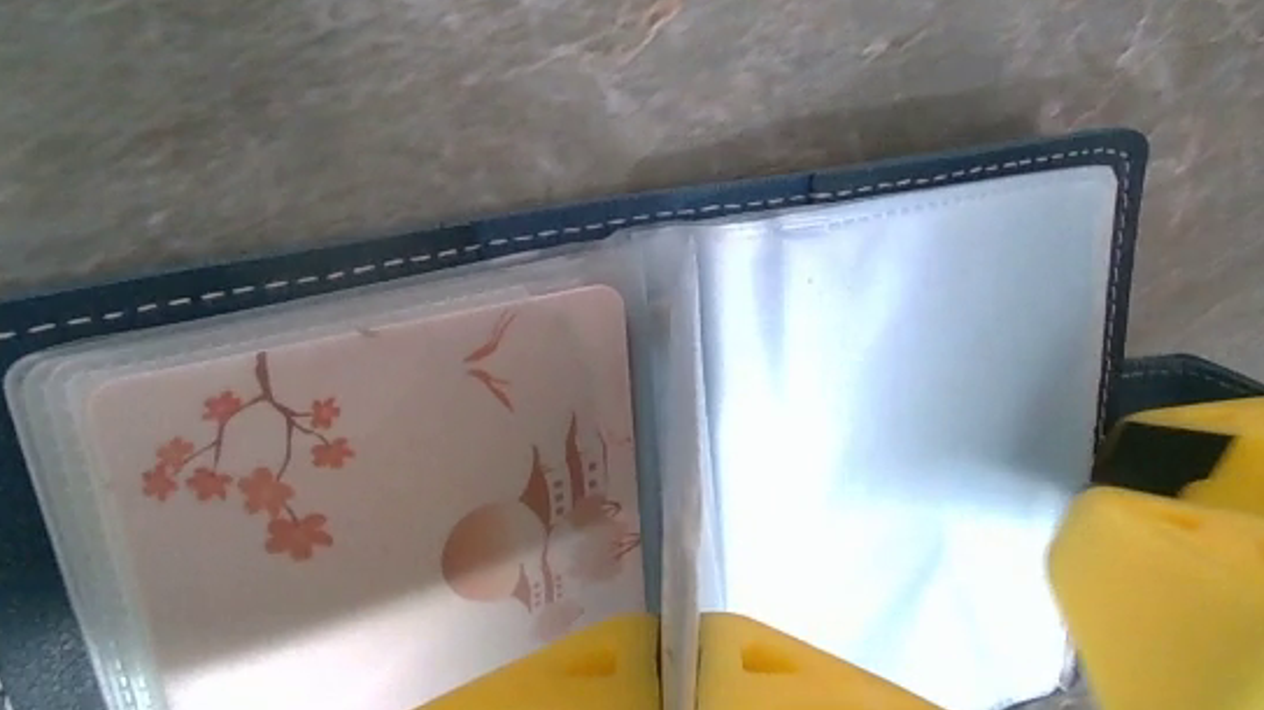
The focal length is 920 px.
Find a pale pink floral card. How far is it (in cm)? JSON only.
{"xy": [359, 515], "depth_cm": 10.4}
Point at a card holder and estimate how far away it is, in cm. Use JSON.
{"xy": [867, 313], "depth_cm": 12.5}
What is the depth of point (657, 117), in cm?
11.3
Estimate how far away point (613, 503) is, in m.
0.118
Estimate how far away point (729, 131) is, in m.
0.118
